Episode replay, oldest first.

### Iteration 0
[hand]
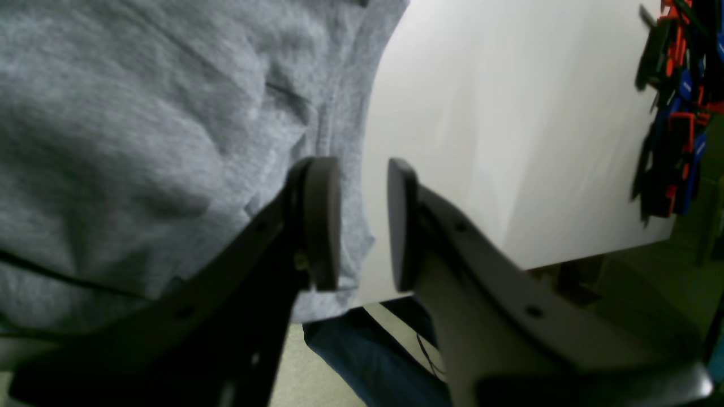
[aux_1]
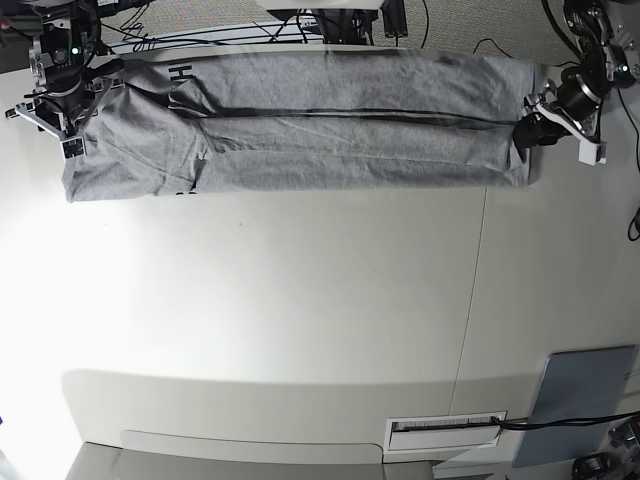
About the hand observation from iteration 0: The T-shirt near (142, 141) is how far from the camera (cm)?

I'd estimate 12.6 centimeters.

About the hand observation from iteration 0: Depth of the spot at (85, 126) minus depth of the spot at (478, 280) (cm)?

Around 5.0 centimeters deeper.


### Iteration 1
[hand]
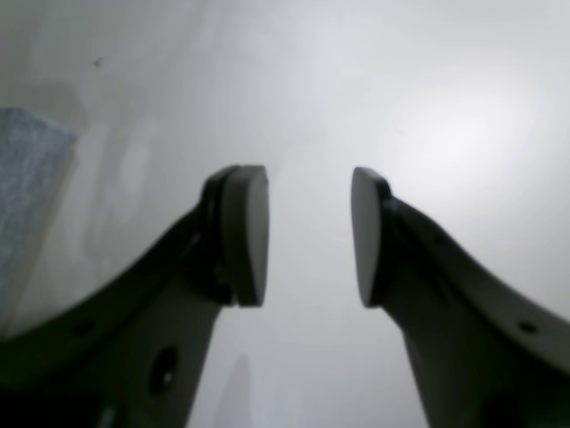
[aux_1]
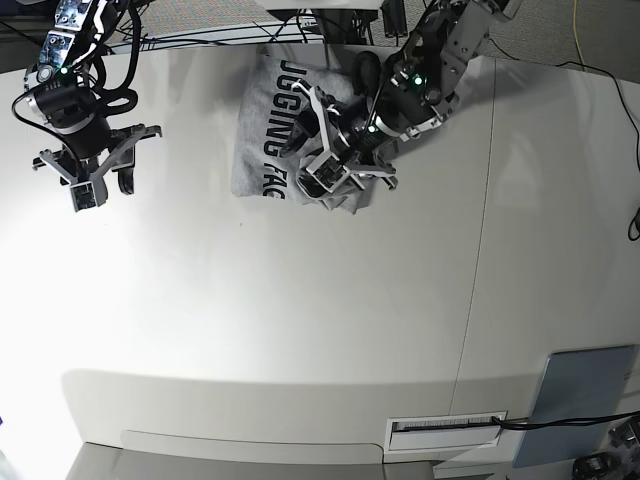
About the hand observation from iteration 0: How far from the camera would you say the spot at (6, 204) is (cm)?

10.8 centimeters from the camera.

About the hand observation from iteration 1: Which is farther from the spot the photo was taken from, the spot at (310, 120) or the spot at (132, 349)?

The spot at (310, 120) is the more distant one.

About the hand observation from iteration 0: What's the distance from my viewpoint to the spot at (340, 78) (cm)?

I'd say 17.1 centimeters.

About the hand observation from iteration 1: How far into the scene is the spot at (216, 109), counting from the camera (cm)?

Depth: 23.1 centimeters.

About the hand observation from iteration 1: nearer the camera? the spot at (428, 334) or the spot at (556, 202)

Should be the spot at (428, 334).

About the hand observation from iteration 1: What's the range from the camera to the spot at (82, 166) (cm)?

I'd estimate 21.4 centimeters.

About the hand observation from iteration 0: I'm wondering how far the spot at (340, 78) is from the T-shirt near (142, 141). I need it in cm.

The distance is about 10.0 centimeters.

